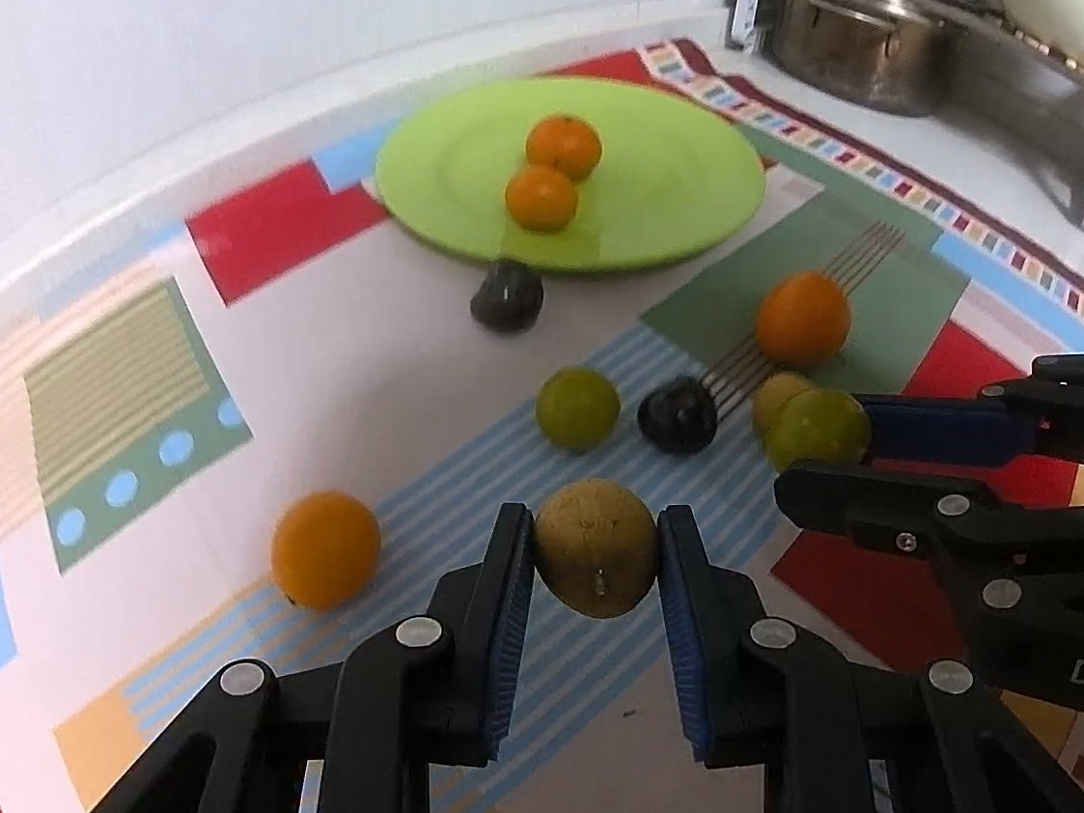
If I add a logo on one half, which half keeps it off the part of the metal rack near (940,7), left or right?
A: left B: right
A
Would it be accurate to say the green fruit near (578,407) is farther from the camera than the tan-yellow fruit near (597,559)?
A: yes B: no
A
